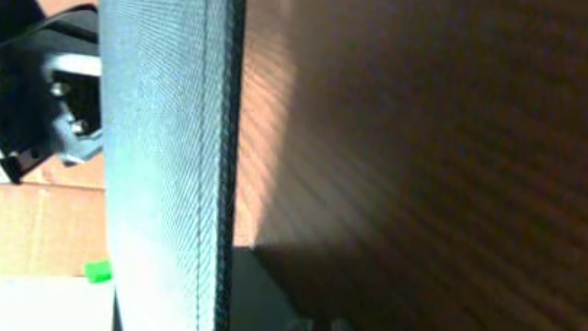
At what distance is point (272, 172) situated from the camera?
0.865 ft

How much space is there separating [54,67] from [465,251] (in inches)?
7.86

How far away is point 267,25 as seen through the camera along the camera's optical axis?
27.1cm

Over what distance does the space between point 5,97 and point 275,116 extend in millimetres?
131

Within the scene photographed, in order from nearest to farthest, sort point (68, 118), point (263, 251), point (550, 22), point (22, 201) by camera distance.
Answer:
point (550, 22) → point (68, 118) → point (263, 251) → point (22, 201)

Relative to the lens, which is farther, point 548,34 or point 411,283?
point 411,283

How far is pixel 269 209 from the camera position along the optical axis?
0.267 metres

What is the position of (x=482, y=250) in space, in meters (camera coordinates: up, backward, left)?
(-0.024, -0.131, -0.054)

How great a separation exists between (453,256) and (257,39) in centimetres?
19.0

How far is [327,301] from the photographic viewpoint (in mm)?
208

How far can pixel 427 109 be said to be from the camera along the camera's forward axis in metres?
0.152

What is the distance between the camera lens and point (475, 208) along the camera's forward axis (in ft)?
0.439

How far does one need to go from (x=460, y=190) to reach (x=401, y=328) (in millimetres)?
56

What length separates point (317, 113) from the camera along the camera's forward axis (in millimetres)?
219

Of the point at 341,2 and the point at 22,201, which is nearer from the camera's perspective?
the point at 341,2

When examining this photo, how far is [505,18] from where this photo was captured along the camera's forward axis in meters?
0.126

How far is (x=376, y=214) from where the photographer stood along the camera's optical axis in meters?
0.177

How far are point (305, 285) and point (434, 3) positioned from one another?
139 millimetres

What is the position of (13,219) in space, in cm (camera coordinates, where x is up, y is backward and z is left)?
(-10.7, -93.9, 54.5)

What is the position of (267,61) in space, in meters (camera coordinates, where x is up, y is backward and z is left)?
(0.059, -0.271, 0.014)

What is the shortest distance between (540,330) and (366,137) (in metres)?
0.094

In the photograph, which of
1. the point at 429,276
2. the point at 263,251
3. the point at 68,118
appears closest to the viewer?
the point at 429,276

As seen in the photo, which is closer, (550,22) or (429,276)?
(550,22)
